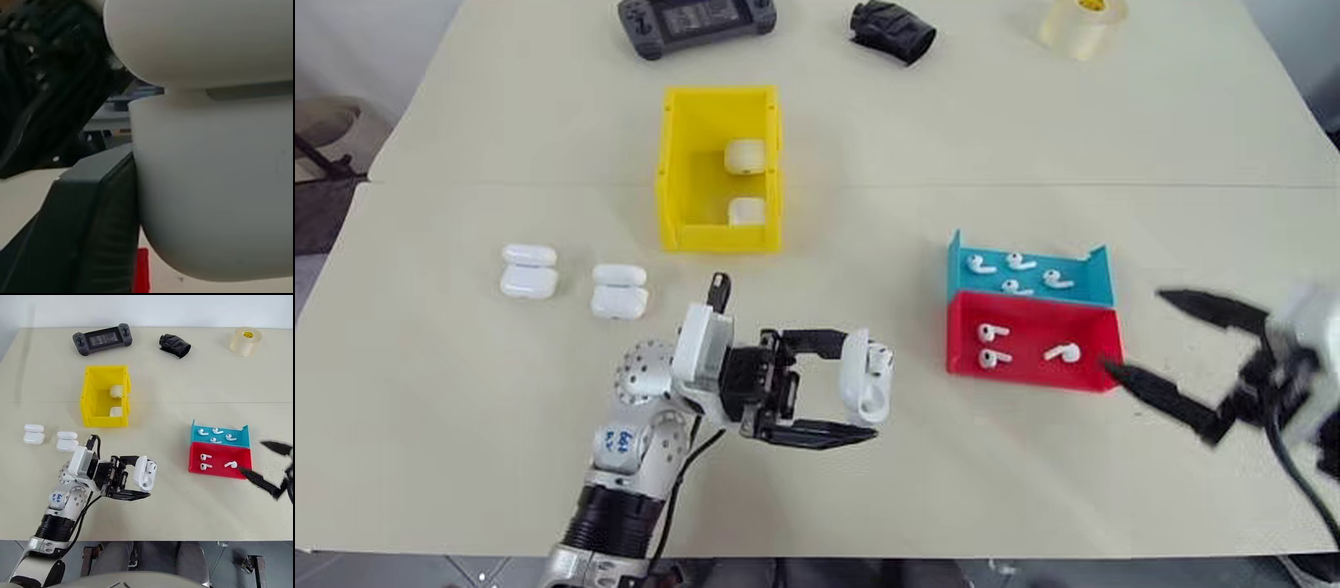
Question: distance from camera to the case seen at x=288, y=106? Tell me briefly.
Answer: Roughly 3.3 in.

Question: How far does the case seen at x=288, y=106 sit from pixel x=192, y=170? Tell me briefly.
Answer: About 0.7 in, straight-line.

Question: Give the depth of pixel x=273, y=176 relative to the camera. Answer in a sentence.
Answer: I'd estimate 3.3 in.

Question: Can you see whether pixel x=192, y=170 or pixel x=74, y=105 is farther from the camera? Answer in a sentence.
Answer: I'd go with pixel x=74, y=105.

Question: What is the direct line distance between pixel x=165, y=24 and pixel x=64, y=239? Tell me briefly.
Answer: 1.2 in or so.

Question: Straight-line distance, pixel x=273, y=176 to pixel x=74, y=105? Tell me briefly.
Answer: 8.4 in

